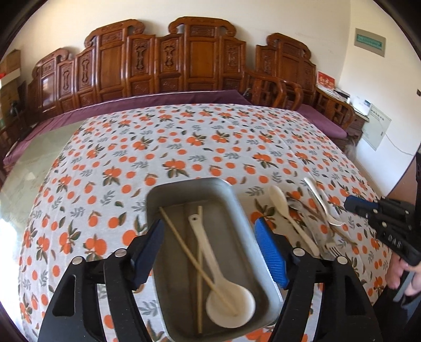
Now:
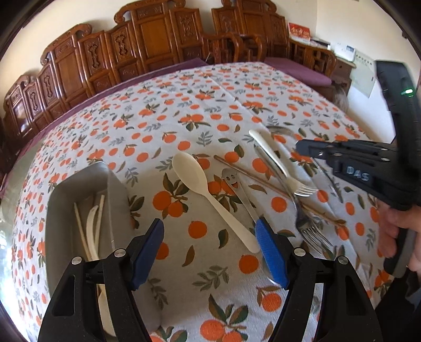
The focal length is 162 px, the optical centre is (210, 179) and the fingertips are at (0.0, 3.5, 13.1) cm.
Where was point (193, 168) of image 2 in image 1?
[282, 199]
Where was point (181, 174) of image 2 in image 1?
[276, 202]
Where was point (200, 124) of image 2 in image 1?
[270, 164]
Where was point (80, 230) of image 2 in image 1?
[176, 235]
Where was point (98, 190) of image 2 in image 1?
[193, 200]
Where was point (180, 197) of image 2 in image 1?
[270, 218]
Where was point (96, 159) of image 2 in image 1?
[177, 169]
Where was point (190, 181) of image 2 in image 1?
[281, 208]
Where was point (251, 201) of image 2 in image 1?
[310, 225]
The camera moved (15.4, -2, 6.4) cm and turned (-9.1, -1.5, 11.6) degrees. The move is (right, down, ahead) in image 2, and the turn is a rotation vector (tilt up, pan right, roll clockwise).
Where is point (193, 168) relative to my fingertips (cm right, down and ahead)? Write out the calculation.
In image 1: (282, 199)
Lens distortion: too large to triangulate
Depth by eye ≈ 20.7 cm
Right of the camera = (x - centre x) × depth / focal length = (193 - 210) × 20.7 / 162 = -2.2 cm
Down from the camera = (y - centre y) × depth / focal length = (168 - 179) × 20.7 / 162 = -1.4 cm
From the fingertips = (right, down, depth) - fingertips = (-2.2, -1.4, 20.7) - (0.0, 3.5, 13.1) = (-2.2, -4.9, 7.6) cm
Between the fingers? no
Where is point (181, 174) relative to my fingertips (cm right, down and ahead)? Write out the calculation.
In image 1: (276, 202)
Lens distortion: small
Corrected for the turn = (276, 202) rotated by (9.1, 1.5, -11.6) degrees = (281, 162)
Disparity in x = 281 - 181 = 100 px
Pixels from centre = 281 - 210 = 71 px
Depth = (focal length × move right - pixels from centre × move ahead) / disparity = (162 × 15.4 - 71 × 6.4) / 100 = (2494.8 - 454.4) / 100 = 2040.4 / 100 = 20.4 cm
Right of the camera = (x - centre x) × depth / focal length = (181 - 210) × 20.4 / 162 = -3.7 cm
Down from the camera = (y - centre y) × depth / focal length = (174 - 179) × 20.4 / 162 = -0.6 cm
From the fingertips = (right, down, depth) - fingertips = (-3.7, -0.6, 20.4) - (0.0, 3.5, 13.1) = (-3.7, -4.1, 7.3) cm
Between the fingers? no
